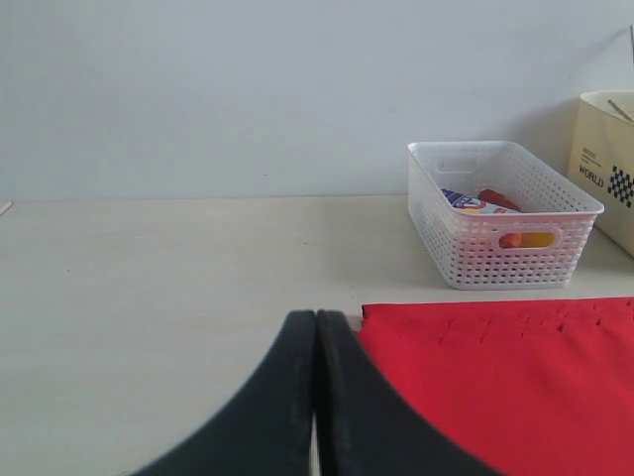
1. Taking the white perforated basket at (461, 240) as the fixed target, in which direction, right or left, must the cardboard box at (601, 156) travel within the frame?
left
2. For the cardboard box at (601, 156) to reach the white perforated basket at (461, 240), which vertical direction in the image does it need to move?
down
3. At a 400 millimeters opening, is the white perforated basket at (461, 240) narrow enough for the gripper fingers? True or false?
True
